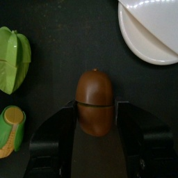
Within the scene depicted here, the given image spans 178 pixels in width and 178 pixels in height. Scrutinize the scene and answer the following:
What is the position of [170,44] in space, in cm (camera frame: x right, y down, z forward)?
(9.8, -4.0, 13.0)

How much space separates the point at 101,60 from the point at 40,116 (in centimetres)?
13.1

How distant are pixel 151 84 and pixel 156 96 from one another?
14 millimetres

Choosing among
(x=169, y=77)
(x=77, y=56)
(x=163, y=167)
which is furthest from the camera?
(x=77, y=56)

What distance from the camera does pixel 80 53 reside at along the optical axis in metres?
0.17

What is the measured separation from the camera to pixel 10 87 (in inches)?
6.19

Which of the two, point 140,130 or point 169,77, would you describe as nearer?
point 140,130

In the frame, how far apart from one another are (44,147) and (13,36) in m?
0.13

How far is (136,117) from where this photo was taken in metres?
0.09

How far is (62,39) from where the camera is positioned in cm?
17.2

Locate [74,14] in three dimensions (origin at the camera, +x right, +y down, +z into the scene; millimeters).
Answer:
(-23, -83, 164)

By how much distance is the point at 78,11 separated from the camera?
0.16m

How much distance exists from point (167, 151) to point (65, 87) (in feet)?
0.47

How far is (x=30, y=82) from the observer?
19.4cm

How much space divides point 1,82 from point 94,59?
0.14 metres

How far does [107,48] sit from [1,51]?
0.472 feet

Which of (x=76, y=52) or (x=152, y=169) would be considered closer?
(x=152, y=169)

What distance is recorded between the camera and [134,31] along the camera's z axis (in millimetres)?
140

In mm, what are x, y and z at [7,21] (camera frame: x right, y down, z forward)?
(-146, -90, 193)

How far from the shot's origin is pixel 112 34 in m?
0.15

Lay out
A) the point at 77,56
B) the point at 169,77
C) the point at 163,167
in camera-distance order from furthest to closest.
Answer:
the point at 77,56 > the point at 169,77 > the point at 163,167

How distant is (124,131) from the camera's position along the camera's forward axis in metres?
0.12

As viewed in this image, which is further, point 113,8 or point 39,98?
point 39,98
